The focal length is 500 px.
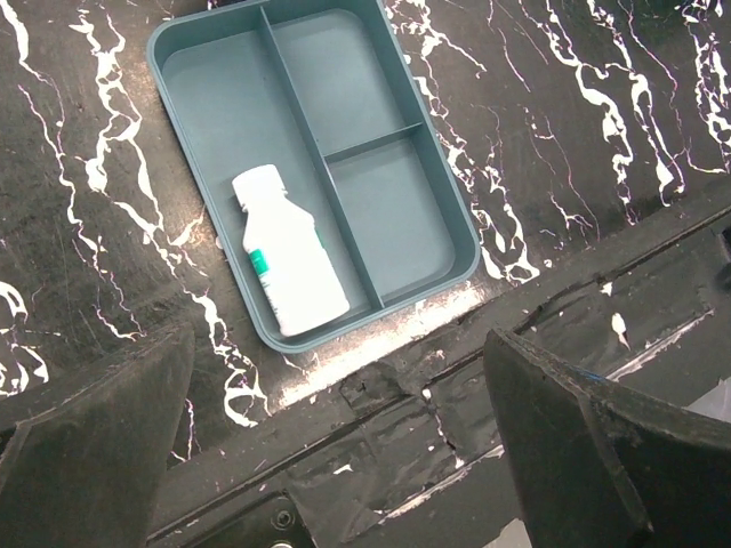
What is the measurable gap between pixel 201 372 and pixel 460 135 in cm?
24.6

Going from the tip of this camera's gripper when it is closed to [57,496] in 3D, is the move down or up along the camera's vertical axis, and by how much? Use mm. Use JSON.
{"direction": "down", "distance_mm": 17}

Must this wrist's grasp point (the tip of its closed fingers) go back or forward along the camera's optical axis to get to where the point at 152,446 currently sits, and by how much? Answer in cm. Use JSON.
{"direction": "back", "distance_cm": 3.2}

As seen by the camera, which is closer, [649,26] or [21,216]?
[21,216]

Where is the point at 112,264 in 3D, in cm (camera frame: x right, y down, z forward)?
(-15.6, -0.6, 29.6)

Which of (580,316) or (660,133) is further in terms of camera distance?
(660,133)

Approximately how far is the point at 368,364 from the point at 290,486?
0.094m

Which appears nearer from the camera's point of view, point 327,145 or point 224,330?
point 224,330

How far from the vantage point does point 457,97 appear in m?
0.369

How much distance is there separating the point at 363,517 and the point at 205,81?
1.007 ft

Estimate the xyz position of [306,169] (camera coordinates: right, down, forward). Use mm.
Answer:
(-40, -71, 335)

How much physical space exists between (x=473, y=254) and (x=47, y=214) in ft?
0.879

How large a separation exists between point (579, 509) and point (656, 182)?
394mm

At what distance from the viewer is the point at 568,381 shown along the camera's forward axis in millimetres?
100

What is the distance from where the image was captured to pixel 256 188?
0.288 meters

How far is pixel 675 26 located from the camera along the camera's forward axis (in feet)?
1.415

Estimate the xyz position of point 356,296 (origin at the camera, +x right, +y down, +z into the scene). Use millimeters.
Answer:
(-6, 15, 335)

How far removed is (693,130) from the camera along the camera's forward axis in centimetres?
42.7

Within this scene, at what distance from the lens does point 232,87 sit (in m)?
0.324

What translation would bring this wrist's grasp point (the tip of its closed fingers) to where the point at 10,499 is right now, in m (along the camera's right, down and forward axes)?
(-0.041, 0.012, -0.083)

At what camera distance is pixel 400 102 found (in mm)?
350

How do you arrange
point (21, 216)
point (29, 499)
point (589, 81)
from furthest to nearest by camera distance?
point (589, 81) → point (21, 216) → point (29, 499)

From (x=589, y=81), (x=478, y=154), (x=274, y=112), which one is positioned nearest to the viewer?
(x=274, y=112)

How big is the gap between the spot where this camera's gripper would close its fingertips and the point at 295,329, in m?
0.144

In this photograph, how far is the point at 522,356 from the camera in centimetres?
12.2

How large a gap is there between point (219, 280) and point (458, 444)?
0.656 ft

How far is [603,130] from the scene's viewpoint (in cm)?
40.2
